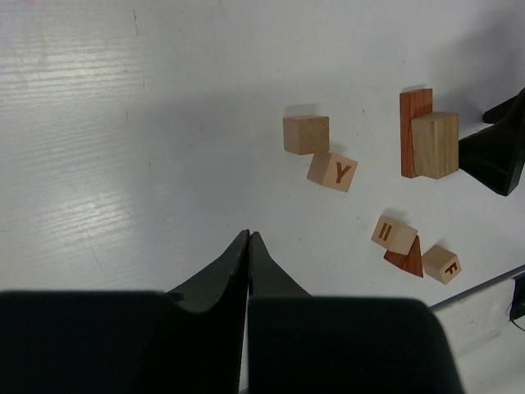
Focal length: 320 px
Suppose the plain tan cube at column 307, row 133 is to be moved into the marked cube at column 394, row 235's column of the photo. Is the needed shift toward the left?
Answer: no
To switch this shot from landscape to portrait, suppose you rotate it a quarter turn to the left, counterclockwise. Would the marked cube at column 394, row 235 then sit above or below the plain tan cube at column 307, row 133?
Answer: above
